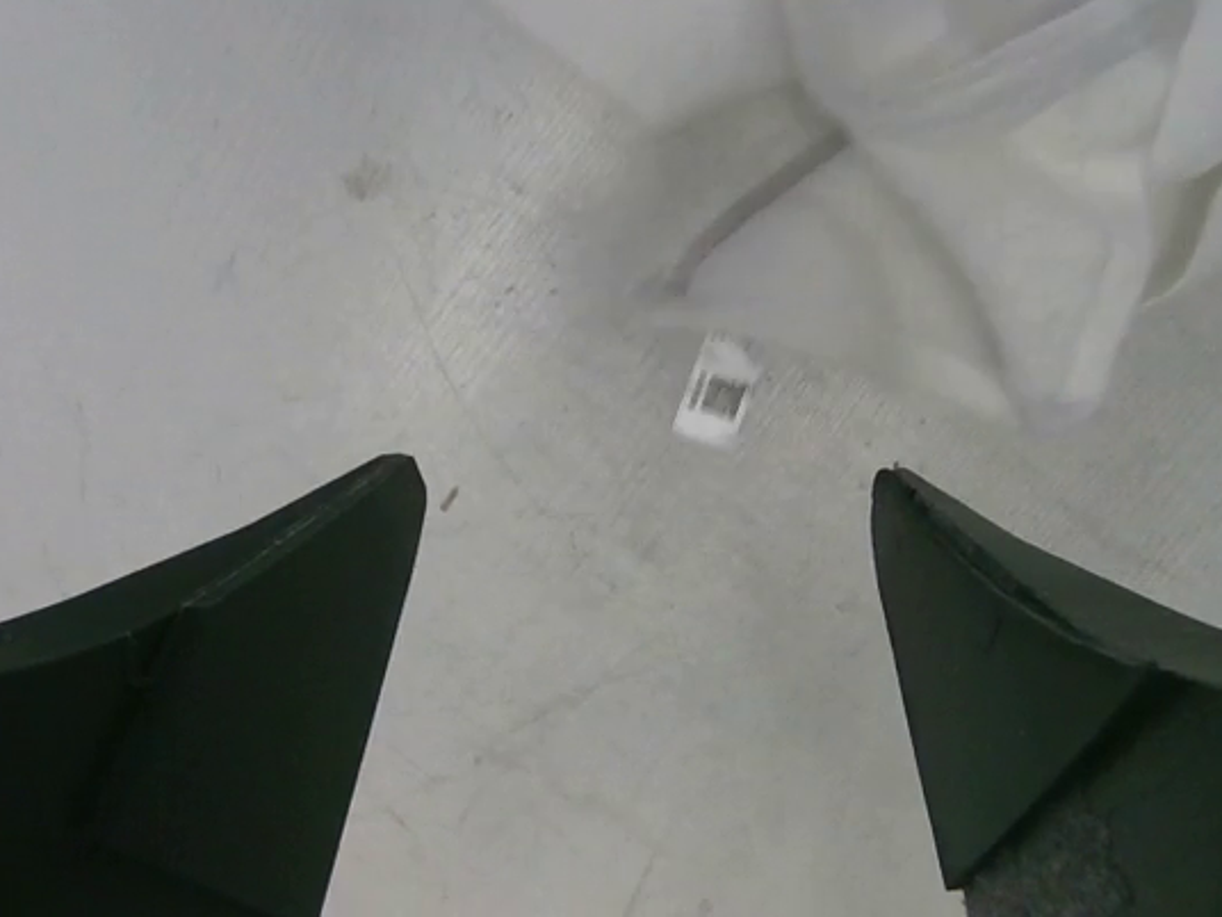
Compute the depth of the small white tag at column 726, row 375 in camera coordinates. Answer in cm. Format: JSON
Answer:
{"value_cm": 35.8}
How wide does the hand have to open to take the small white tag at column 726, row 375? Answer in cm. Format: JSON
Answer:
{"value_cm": 2.5}
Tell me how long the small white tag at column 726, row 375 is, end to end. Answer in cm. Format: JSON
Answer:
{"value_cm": 4.3}
